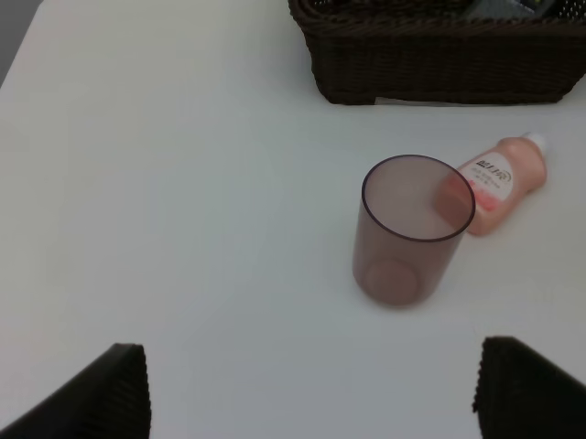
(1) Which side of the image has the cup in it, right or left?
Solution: right
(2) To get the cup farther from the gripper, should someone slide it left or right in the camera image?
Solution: right
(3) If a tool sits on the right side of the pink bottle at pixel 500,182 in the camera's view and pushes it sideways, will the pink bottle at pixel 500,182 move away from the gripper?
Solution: no
